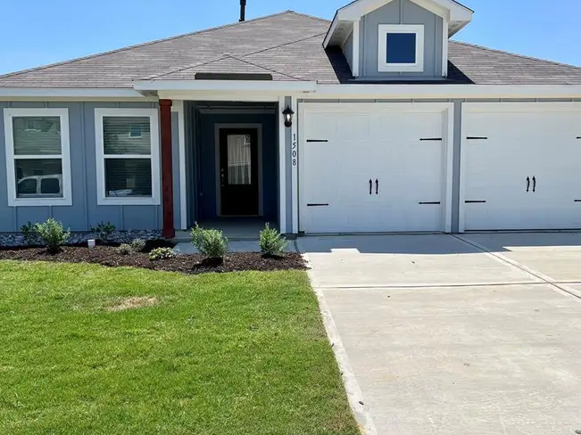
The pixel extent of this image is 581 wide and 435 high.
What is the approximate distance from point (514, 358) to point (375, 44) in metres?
7.40

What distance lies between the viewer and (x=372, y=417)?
2.88m

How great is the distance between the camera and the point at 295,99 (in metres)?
8.66

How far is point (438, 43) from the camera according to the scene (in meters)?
9.49

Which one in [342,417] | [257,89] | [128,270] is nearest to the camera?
[342,417]

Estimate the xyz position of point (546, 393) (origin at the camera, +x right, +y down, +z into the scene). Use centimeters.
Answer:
(167, 115, 312)

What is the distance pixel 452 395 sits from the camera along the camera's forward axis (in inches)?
123

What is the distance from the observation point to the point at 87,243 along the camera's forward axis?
8.52 metres

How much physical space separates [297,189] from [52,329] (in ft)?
17.4

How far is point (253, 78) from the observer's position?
8106 millimetres

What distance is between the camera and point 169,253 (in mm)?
7242

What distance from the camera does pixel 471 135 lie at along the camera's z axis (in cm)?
917

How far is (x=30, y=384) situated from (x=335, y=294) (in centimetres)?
307

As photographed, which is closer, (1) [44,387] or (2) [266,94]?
(1) [44,387]

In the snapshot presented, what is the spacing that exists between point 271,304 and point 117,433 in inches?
92.8

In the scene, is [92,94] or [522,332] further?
[92,94]

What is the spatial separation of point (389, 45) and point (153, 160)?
5.15 m

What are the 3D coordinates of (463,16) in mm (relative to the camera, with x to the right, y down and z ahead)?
(3482, -4049, 9508)

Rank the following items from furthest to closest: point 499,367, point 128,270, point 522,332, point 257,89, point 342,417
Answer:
point 257,89
point 128,270
point 522,332
point 499,367
point 342,417

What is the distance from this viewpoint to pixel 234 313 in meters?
4.62

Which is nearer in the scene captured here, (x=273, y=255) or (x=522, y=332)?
(x=522, y=332)

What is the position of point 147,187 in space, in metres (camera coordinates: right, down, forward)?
(-2.72, -0.58, 9.43)

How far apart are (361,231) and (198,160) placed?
4235 mm
